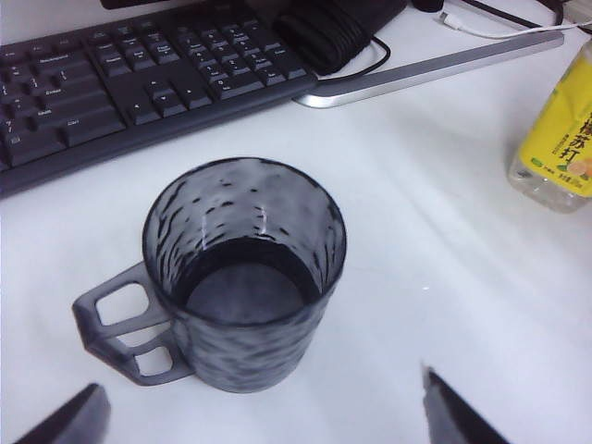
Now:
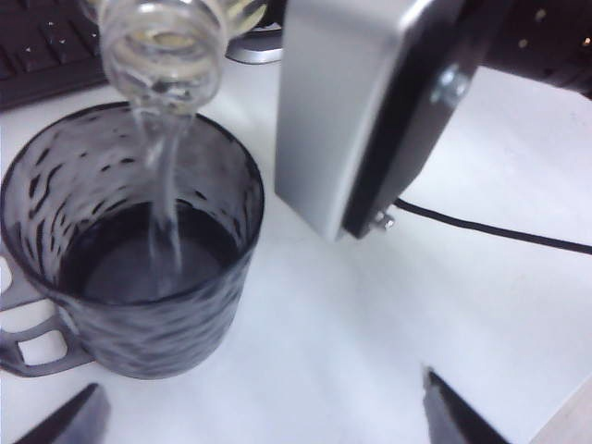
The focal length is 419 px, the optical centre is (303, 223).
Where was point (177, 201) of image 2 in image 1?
[262, 236]
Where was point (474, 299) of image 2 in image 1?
[542, 330]
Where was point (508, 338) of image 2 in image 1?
[578, 370]
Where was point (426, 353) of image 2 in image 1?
[494, 382]
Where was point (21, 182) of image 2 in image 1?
[154, 224]
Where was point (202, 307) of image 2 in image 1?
[294, 330]
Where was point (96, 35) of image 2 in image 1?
[191, 91]
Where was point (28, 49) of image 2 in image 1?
[136, 105]
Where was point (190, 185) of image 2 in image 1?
[275, 223]
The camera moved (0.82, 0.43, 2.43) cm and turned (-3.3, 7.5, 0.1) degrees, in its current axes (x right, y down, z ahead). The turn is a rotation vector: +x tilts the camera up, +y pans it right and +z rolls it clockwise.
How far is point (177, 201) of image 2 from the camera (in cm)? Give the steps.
Same point in image 1: (262, 236)
Lens distortion: small
Without the rotation = (262, 236) rotated by (3.3, -7.5, -0.1) degrees = (206, 212)
Disparity in x = 206 - 177 = 29 px
Pixels from centre = 206 - 303 = -97 px
Depth = (focal length * move right - pixels from centre * move ahead) / disparity = (419 * 0.82 - (-97) * 2.43) / 29 = (343.58 - (-235.71)) / 29 = 579.29 / 29 = 20.0 cm
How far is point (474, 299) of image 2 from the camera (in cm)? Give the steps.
Same point in image 1: (542, 330)
Lens distortion: small
Without the rotation = (542, 330) rotated by (3.3, -7.5, -0.1) degrees = (472, 299)
Disparity in x = 472 - 474 = -2 px, too small to triangulate
Estimated depth ≈ 25.2 cm
